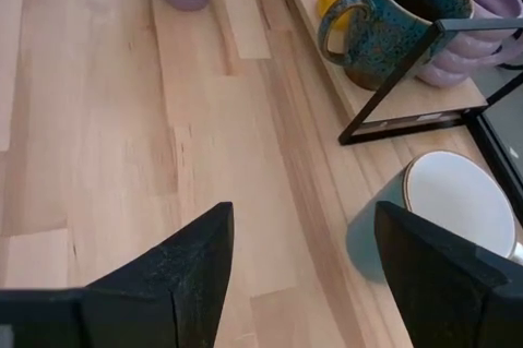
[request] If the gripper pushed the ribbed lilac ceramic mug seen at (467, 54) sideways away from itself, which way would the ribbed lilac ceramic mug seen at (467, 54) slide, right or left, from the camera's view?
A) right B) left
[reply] A
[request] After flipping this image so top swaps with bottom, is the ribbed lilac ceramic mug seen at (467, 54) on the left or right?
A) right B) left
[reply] A
